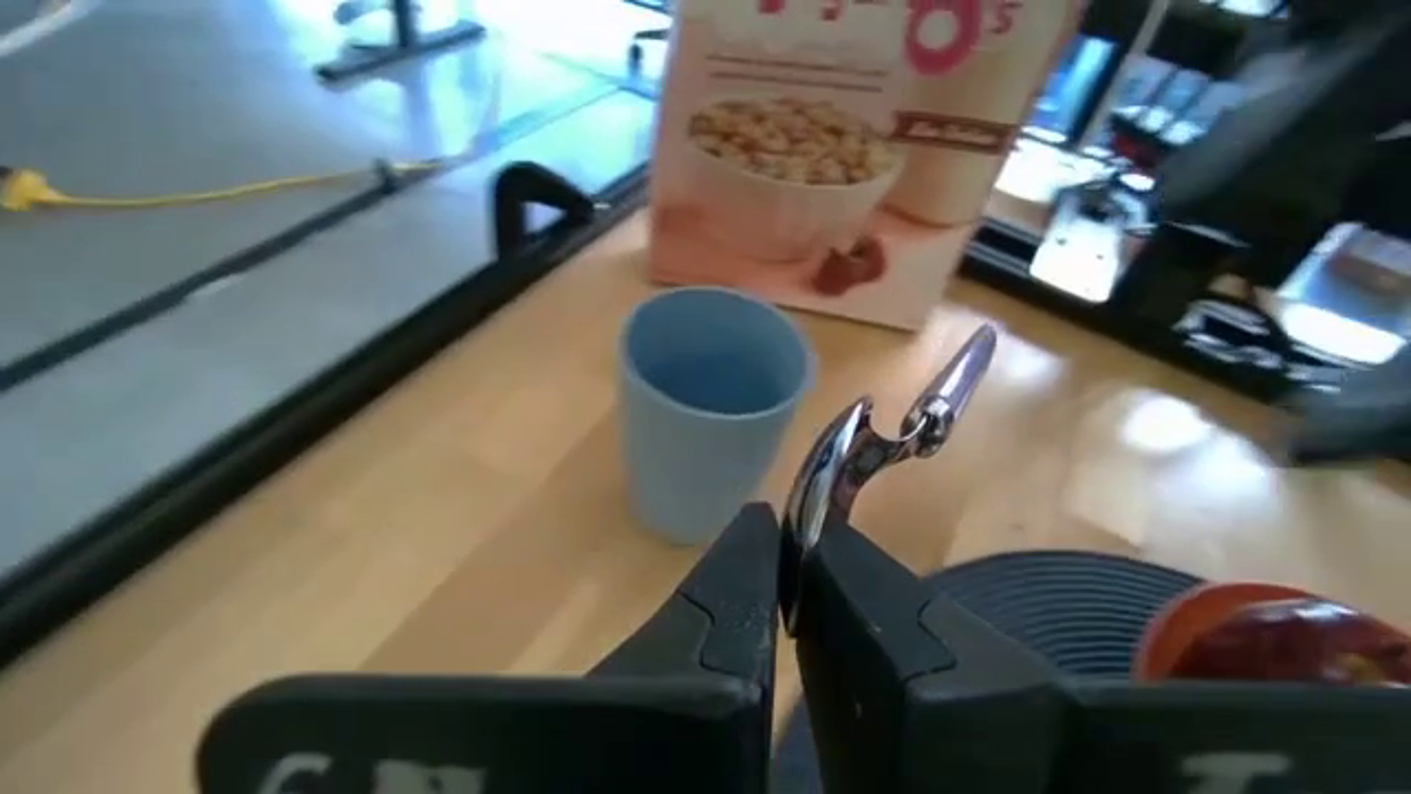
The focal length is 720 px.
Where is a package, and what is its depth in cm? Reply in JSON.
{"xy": [845, 109], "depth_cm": 39.2}
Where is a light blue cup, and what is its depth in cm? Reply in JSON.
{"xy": [717, 353], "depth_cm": 32.2}
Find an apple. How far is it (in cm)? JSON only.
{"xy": [1286, 640], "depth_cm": 26.2}
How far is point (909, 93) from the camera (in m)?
0.384
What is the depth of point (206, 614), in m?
0.278
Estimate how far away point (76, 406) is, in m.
1.333
